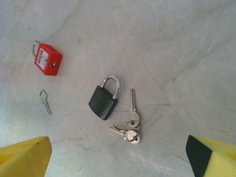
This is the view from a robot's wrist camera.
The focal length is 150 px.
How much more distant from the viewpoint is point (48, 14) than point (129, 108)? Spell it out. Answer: Four inches
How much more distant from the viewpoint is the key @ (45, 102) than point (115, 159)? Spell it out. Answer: Four inches
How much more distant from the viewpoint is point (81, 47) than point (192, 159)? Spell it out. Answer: Five inches
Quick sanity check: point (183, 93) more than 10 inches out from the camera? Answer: No
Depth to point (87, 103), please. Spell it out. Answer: Eight inches
